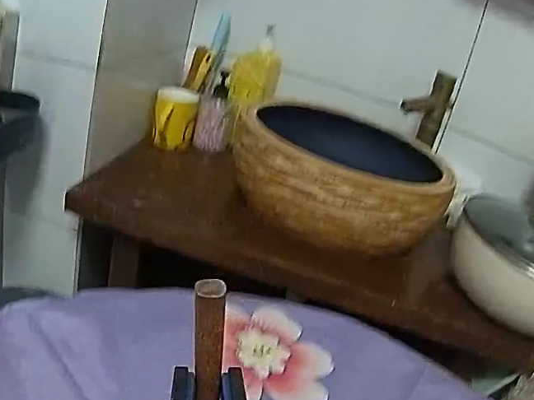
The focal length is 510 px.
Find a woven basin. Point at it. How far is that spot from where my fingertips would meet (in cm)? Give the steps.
Where the fingertips would meet: pixel (202, 384), depth ≈ 13.1 cm
Woven basin: pixel (325, 174), depth ≈ 67.5 cm
Ahead = object depth − fingertip depth = 67.5 − 13.1 = 54.4 cm
Right of the fingertips ≈ 16.7 cm
Down from the fingertips ≈ -14.1 cm
Straight-line distance = √(ahead² + right² + down²) = √(54.4² + 16.7² + (-14.1)²) = 58.6 cm
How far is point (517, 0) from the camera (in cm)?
80.6
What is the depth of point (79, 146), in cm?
81.0
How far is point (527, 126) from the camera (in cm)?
92.0
